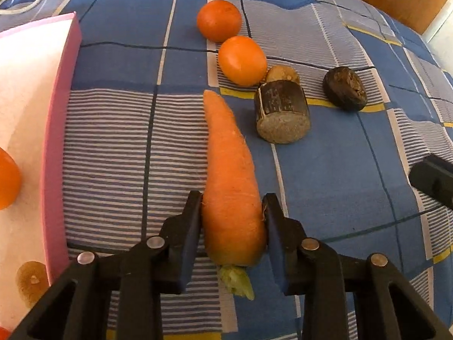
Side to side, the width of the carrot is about 0.028m.
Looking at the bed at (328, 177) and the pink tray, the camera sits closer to the pink tray.
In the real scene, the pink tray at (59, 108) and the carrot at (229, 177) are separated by 0.108m, point to point.
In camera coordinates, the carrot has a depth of 0.112m.
